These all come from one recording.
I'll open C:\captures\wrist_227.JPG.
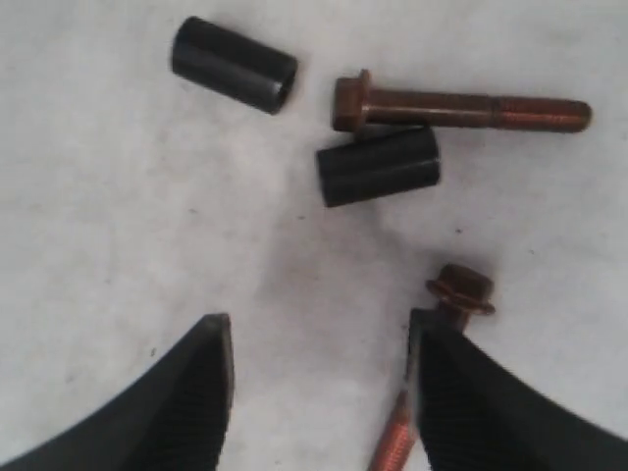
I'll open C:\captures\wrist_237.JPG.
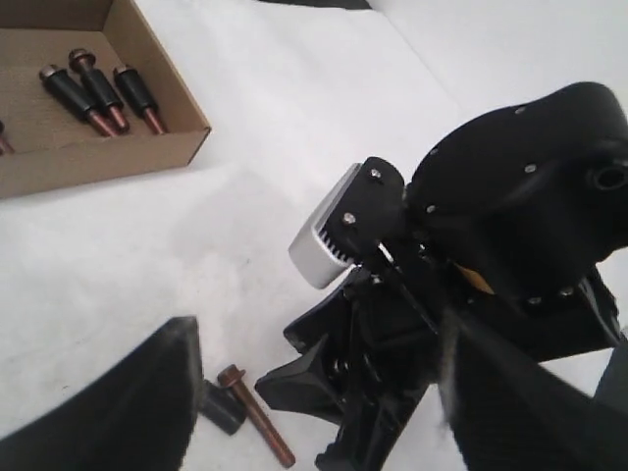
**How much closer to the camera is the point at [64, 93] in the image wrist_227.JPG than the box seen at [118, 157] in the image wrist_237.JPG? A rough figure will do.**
7 in

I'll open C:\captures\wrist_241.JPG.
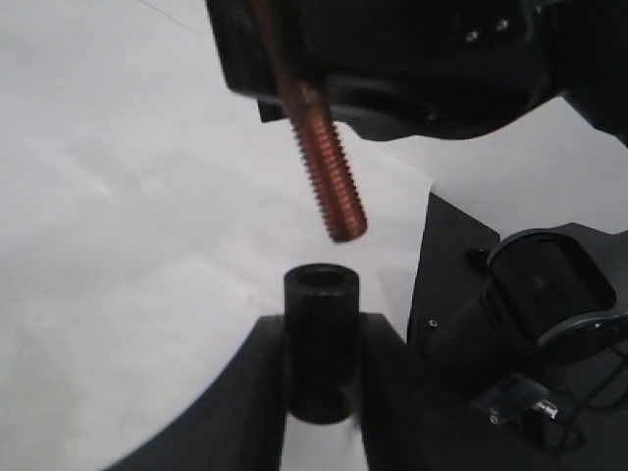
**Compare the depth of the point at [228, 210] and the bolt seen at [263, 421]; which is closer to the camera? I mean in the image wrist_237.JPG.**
the bolt seen at [263, 421]

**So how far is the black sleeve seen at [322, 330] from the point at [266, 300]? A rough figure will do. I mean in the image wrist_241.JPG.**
13 in

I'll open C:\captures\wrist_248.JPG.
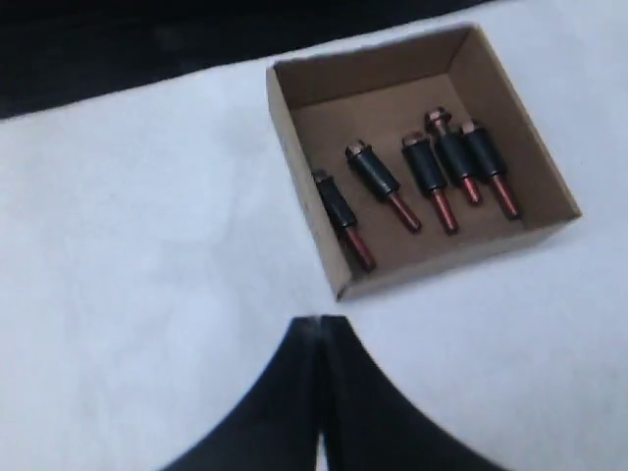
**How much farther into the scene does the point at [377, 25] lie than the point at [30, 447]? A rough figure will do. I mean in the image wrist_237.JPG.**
26 in

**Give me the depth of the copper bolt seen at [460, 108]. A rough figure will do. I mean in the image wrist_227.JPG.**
5 in

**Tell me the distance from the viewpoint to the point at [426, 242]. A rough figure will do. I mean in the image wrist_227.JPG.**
6 in

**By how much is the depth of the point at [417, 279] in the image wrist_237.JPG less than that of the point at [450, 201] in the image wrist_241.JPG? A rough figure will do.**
21 in

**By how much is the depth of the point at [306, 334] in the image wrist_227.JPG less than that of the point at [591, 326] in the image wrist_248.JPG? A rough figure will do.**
6 in

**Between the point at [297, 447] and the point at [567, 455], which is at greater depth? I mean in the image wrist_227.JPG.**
the point at [297, 447]

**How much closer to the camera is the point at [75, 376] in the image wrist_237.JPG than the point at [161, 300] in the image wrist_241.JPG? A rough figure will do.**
4 in

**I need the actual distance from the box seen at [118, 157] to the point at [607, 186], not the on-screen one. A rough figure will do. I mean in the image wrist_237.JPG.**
11 in

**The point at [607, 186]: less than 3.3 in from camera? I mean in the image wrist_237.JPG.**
no

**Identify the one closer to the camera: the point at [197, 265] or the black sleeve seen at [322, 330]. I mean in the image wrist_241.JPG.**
the black sleeve seen at [322, 330]

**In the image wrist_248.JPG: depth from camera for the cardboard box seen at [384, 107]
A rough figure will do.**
14 in

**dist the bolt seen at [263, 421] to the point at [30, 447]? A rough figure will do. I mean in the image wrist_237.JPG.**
10 in

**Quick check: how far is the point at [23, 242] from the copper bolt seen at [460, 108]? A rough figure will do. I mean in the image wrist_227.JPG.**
5 in

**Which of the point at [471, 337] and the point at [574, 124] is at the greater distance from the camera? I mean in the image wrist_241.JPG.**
the point at [574, 124]

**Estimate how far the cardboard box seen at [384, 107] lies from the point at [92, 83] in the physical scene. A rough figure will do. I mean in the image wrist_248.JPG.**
8 in

